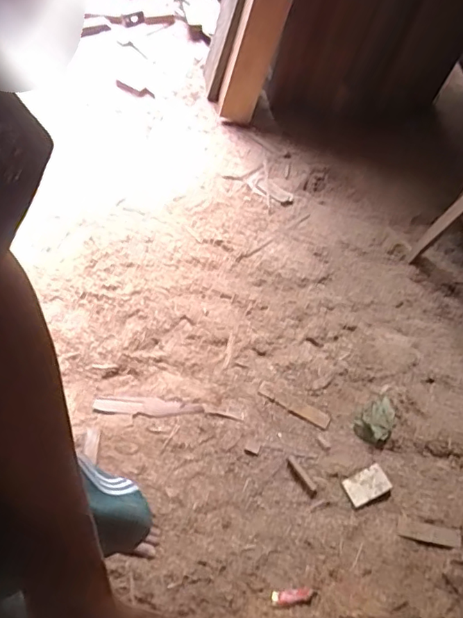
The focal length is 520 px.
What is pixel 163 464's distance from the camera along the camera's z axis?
121.3cm

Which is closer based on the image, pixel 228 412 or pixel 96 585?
pixel 96 585

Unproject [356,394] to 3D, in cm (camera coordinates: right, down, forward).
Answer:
(30.3, 20.8, 126.3)

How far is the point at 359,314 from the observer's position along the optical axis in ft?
4.474

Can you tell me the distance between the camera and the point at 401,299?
1.367 meters

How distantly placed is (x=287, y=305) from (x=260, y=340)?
0.121m

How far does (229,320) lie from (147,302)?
22.6cm

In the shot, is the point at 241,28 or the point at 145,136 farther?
the point at 145,136

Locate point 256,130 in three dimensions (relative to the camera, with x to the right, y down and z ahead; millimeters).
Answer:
(77, -548, 1581)

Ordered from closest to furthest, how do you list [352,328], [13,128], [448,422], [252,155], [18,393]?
[13,128] → [18,393] → [448,422] → [352,328] → [252,155]

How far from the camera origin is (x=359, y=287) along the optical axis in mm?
1393

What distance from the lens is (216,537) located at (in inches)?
44.48

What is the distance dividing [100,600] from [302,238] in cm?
118.5

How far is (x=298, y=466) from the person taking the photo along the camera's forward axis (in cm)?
118.1

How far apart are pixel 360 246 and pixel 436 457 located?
58.4 centimetres

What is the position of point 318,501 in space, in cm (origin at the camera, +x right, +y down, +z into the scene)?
(19.1, 41.9, 113.9)

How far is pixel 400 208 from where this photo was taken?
1421 millimetres

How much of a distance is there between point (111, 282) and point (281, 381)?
1.733 ft

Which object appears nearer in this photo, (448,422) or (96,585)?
(96,585)

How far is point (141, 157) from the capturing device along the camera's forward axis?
1.614 metres

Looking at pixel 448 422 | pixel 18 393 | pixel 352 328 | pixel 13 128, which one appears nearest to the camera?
pixel 13 128

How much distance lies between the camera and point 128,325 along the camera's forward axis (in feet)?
4.465

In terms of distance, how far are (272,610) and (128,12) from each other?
6.100 ft
